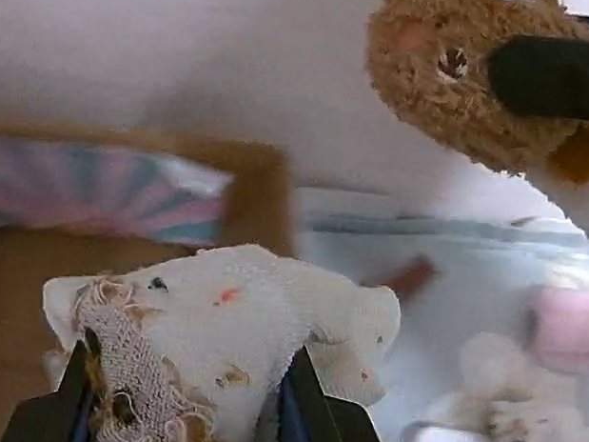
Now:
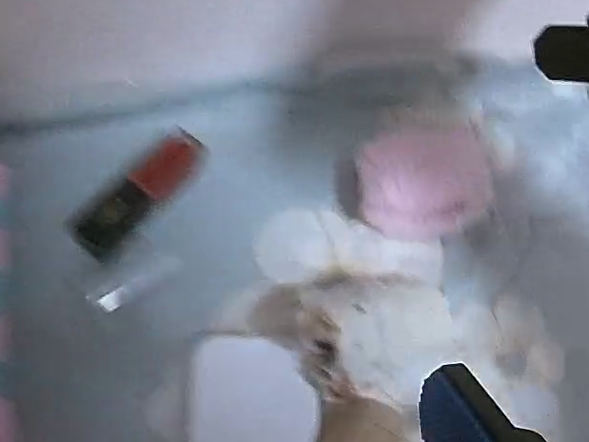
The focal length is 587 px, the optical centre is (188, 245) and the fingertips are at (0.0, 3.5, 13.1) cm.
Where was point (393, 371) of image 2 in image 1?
out of view
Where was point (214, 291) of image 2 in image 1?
[430, 390]
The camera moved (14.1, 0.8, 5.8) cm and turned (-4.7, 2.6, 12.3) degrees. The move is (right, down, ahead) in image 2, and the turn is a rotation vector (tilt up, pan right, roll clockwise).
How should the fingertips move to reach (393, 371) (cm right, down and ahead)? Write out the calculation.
Same point in image 1: out of view, so can't triangulate
Depth ≈ 28.5 cm
Right of the camera ≈ 10.6 cm
Down from the camera ≈ 6.5 cm
From the fingertips = (right, down, depth) − fingertips = (10.6, 6.5, 28.5) − (0.0, 3.5, 13.1) = (10.6, 3.0, 15.4) cm
Would the fingertips close on that exact spot? no
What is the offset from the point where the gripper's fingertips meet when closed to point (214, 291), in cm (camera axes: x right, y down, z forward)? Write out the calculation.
Same point in image 1: (430, 390)
Lens distortion: too large to triangulate
Depth ≈ 29.7 cm
Right of the camera = (x − centre x) × depth / focal length = (214 − 188) × 29.7 / 587 = 1.3 cm
Down from the camera = (y − centre y) × depth / focal length = (291 − 245) × 29.7 / 587 = 2.3 cm
From the fingertips = (right, down, depth) − fingertips = (1.3, 2.3, 29.7) − (0.0, 3.5, 13.1) = (1.3, -1.2, 16.6) cm
Would the fingertips close on that exact spot? no
